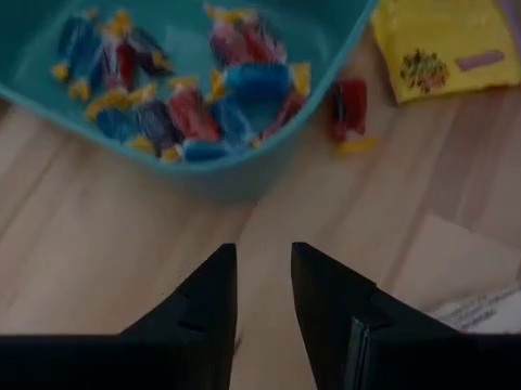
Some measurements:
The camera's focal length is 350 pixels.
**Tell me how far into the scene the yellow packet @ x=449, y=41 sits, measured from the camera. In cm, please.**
17.8 cm

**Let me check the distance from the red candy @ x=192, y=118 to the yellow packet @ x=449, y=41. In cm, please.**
13.8 cm

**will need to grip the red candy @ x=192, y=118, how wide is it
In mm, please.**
17 mm

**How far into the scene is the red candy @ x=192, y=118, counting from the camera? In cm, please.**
17.8 cm

